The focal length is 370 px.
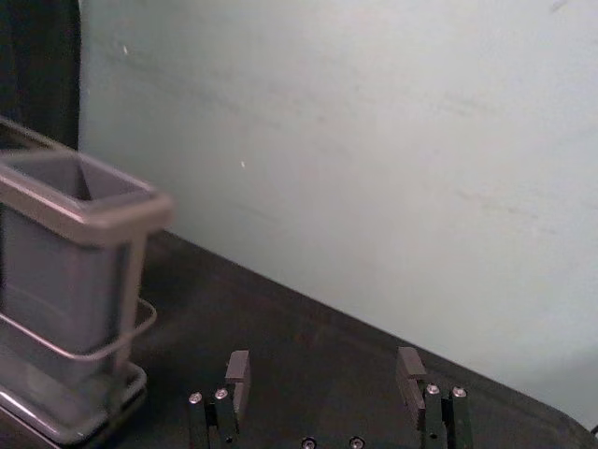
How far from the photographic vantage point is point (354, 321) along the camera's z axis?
0.443 meters

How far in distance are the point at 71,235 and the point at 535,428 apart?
1.477 ft

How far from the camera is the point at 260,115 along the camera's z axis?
2.419 feet

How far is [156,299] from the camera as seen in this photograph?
14.97 inches

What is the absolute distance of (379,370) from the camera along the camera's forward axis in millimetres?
381

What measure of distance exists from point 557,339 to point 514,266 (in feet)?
0.541

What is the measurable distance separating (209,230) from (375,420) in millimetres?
617

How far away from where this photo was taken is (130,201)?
185 millimetres

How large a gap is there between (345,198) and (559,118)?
0.376 meters

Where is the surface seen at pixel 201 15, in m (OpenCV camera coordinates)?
(-0.190, -0.410, 0.714)

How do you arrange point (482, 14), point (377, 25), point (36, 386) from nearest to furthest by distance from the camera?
1. point (36, 386)
2. point (482, 14)
3. point (377, 25)

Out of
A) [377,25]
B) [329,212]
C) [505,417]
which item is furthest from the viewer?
[329,212]

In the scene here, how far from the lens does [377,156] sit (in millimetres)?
691

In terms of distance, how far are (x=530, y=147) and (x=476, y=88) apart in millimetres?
133

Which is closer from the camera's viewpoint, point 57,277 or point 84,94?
point 57,277

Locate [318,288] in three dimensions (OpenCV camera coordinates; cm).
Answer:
(4.4, 13.9, 81.4)

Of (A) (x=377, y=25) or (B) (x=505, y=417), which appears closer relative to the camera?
(B) (x=505, y=417)

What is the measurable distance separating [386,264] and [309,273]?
0.168m

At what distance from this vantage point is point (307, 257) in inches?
31.43

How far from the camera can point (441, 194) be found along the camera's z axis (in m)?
0.674

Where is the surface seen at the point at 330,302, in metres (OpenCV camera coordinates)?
(0.070, 0.170, 0.811)

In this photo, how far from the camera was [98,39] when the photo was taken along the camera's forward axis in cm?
80.0

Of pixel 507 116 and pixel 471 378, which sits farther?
pixel 507 116
